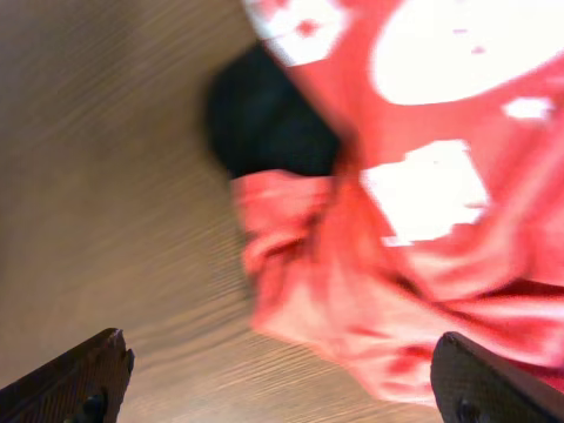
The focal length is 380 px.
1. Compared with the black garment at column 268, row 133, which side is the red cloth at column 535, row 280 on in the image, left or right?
right
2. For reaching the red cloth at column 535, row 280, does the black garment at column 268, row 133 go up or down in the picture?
down
